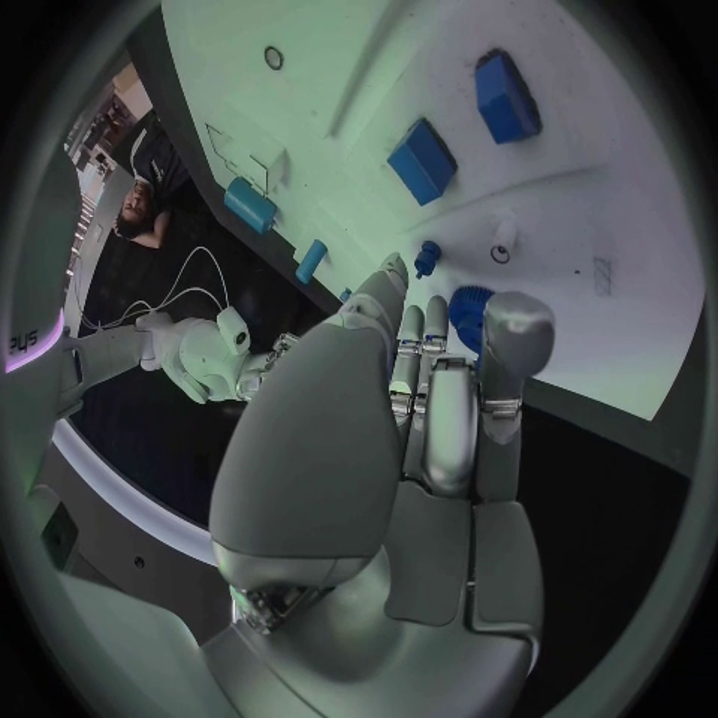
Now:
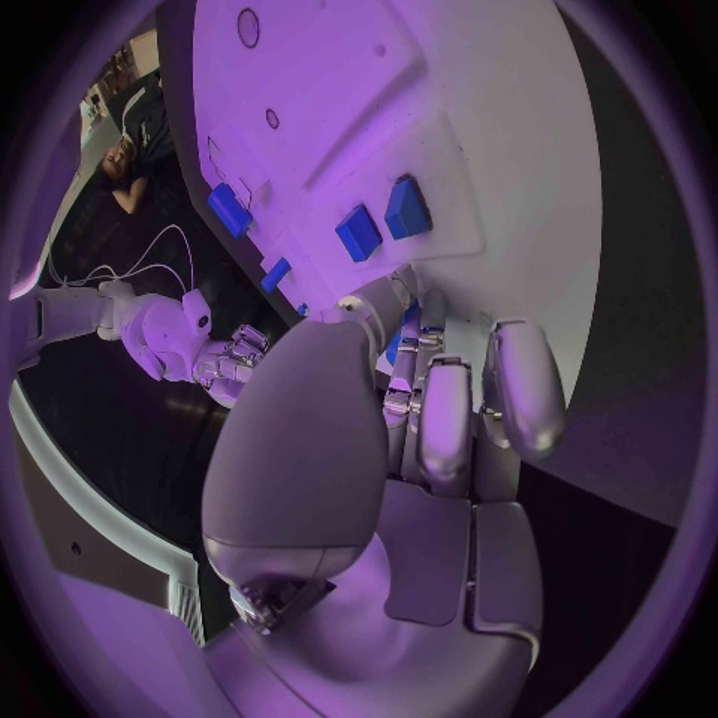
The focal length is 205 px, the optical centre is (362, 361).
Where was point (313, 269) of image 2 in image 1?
[355, 245]
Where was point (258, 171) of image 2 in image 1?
[269, 141]
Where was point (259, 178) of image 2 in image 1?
[273, 149]
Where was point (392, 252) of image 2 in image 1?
[474, 182]
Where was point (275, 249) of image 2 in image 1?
[306, 233]
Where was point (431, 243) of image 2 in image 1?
[537, 155]
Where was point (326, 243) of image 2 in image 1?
[369, 199]
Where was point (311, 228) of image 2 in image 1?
[347, 189]
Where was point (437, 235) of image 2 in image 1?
[547, 142]
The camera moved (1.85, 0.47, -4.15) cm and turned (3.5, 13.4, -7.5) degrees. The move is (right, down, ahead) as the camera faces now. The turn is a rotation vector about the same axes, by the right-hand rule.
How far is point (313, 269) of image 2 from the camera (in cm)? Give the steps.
In image 1: (355, 245)
Lens distortion: too large to triangulate
Depth by eye ≈ 22.4 cm
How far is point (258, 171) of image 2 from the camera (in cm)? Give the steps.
In image 1: (269, 141)
Lens distortion: too large to triangulate
Depth by eye ≈ 14.2 cm
